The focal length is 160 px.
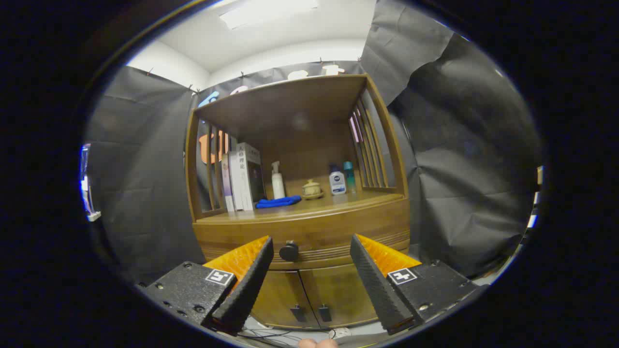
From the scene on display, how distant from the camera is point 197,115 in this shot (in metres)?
0.348

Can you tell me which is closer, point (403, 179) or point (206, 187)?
point (403, 179)

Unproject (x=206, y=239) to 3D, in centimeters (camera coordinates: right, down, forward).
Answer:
(-26.3, 17.7, 27.9)

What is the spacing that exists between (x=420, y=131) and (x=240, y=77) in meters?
1.809

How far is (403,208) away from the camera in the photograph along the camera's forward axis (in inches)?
10.58

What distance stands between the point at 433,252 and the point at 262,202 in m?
1.019

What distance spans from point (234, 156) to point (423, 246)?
3.900 ft

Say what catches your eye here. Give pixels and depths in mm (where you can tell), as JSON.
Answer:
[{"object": "desk", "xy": [338, 202]}, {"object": "white spray bottle", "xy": [277, 181], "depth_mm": 599}, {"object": "white lotion bottle", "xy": [337, 181], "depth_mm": 607}, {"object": "dark round knob", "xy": [288, 251], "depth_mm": 226}, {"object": "blue cloth", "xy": [278, 202], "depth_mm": 492}, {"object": "small lidded pot", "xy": [312, 188], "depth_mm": 562}]

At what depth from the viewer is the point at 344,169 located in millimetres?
638

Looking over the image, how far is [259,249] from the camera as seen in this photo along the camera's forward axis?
0.368 ft

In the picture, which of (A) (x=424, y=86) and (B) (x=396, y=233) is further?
(A) (x=424, y=86)

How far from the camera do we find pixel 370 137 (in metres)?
0.459

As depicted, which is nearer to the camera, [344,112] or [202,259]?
[344,112]

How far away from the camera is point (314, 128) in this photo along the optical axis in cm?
65.6

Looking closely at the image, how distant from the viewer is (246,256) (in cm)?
9.7

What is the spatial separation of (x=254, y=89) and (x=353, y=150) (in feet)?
1.553

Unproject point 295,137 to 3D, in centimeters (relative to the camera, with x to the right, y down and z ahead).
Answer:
(-7.9, -19.4, 65.6)

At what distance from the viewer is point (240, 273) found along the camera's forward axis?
71mm
